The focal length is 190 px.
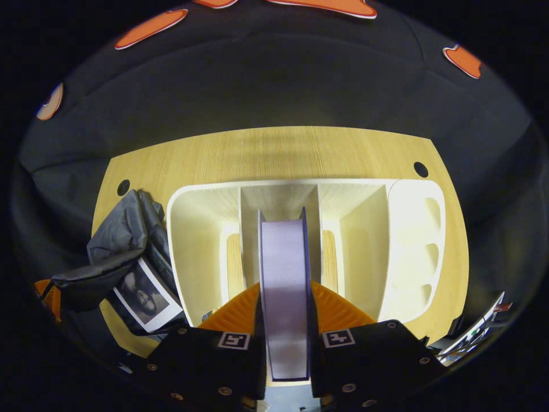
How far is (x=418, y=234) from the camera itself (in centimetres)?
16.4

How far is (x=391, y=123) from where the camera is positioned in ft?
1.211

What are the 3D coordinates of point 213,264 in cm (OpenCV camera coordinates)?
(-10.9, 11.7, 29.8)

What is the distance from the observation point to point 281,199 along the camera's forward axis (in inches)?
8.24

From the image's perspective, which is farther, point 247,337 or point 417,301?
point 417,301

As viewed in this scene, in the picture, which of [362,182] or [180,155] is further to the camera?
[180,155]

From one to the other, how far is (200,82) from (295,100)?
0.193m

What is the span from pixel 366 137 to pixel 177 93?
478 millimetres

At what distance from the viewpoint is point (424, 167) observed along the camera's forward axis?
1.250ft

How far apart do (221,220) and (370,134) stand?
0.461 meters

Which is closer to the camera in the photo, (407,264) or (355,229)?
(407,264)

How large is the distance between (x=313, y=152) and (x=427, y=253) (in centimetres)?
34.1

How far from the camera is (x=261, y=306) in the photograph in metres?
0.103

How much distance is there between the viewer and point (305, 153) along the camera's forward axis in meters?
0.411

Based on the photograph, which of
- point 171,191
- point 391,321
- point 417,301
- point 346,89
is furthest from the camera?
point 171,191

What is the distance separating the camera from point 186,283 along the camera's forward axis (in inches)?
7.54

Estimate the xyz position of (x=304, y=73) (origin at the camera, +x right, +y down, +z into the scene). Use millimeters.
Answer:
(47, -251, 225)

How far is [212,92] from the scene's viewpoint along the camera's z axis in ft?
0.907

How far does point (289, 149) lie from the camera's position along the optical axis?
415mm

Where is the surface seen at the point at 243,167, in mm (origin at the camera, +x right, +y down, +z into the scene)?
(-70, -97, 399)

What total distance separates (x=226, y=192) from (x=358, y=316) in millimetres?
170

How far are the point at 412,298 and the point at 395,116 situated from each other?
439 millimetres

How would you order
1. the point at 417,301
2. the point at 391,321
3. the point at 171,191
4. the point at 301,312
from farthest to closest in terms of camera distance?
1. the point at 171,191
2. the point at 417,301
3. the point at 301,312
4. the point at 391,321
